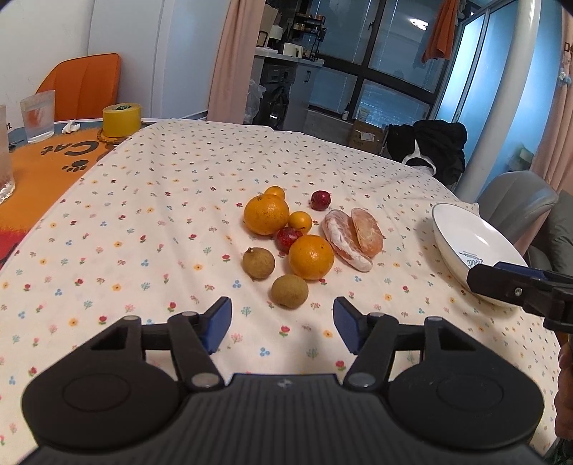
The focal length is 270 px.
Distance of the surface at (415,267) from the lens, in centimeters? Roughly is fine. 28
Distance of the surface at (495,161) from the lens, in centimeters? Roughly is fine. 100
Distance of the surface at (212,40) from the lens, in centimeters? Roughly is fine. 88
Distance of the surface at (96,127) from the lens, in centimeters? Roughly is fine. 42
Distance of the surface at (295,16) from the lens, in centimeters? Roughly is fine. 206
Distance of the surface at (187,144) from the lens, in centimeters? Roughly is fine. 40
